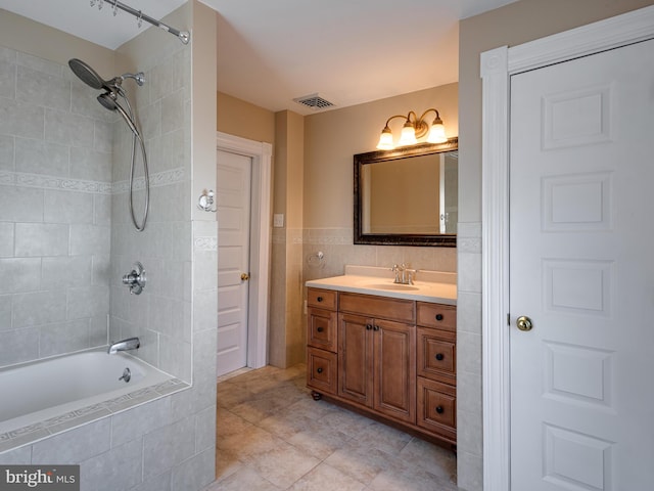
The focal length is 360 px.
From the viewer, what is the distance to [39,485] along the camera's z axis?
50.9 inches

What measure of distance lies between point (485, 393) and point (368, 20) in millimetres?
2010

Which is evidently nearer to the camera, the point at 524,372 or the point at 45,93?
the point at 524,372

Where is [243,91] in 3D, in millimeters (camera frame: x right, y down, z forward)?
(-680, -1255, 2916)

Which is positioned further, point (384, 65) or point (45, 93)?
point (384, 65)

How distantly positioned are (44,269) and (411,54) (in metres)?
2.55

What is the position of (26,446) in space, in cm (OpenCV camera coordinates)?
(-105, 70, 125)

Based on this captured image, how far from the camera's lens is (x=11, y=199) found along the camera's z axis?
6.28 feet

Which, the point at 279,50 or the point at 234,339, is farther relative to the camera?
the point at 234,339

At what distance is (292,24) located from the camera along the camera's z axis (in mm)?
1965

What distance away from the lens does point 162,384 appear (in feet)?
5.73

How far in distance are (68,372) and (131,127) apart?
1.44m

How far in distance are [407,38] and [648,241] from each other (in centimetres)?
159

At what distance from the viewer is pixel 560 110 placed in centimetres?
156

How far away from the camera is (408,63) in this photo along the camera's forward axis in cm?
238

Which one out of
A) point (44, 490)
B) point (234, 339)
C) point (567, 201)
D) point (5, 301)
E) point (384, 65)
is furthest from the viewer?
point (234, 339)

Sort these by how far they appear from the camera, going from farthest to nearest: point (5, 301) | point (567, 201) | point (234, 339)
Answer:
point (234, 339) → point (5, 301) → point (567, 201)

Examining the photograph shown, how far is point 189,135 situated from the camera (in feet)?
5.77

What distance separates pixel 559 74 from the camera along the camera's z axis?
1559 millimetres

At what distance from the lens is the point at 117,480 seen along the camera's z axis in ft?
4.84

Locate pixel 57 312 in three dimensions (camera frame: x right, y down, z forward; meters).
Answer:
(-1.58, 0.39, 2.10)

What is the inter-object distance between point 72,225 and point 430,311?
7.25 ft

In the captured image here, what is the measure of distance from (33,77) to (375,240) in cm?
244
